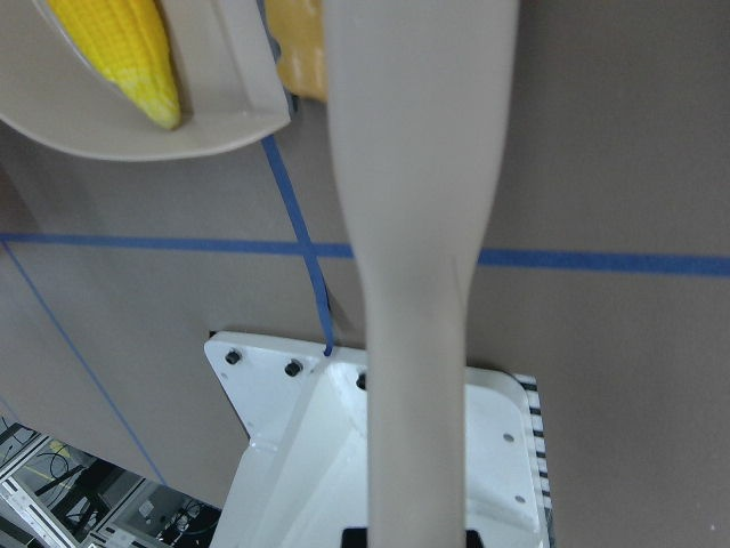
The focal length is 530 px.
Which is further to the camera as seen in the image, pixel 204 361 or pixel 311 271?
pixel 204 361

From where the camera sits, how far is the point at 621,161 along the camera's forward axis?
8.26 inches

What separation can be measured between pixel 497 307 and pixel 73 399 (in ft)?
2.13

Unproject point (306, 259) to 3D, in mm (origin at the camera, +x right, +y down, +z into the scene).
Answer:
(-38, -8, 331)

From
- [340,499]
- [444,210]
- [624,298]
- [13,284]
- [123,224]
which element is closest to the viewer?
[444,210]

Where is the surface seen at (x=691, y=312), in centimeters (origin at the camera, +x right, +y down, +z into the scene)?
(14.3, 1.7, 23.1)

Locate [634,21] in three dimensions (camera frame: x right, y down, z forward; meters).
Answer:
(0.093, -0.087, 0.181)

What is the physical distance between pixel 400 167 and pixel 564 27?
0.11 metres

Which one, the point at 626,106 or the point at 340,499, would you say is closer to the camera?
the point at 626,106

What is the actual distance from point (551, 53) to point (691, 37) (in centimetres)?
4.6

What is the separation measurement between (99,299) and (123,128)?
266 mm

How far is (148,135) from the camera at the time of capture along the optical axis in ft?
0.95

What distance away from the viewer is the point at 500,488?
34.5cm

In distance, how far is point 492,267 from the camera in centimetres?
26.8

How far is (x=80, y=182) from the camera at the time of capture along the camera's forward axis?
406mm

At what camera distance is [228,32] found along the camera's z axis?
10.41 inches

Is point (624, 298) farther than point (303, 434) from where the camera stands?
No

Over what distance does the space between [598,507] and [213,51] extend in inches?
13.79

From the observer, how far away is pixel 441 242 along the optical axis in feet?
0.43

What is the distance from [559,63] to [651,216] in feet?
0.24

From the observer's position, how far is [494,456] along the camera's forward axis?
32.9 cm

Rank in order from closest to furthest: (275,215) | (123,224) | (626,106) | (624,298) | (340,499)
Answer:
(626,106) < (624,298) < (275,215) < (340,499) < (123,224)

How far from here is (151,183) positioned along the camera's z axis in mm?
364
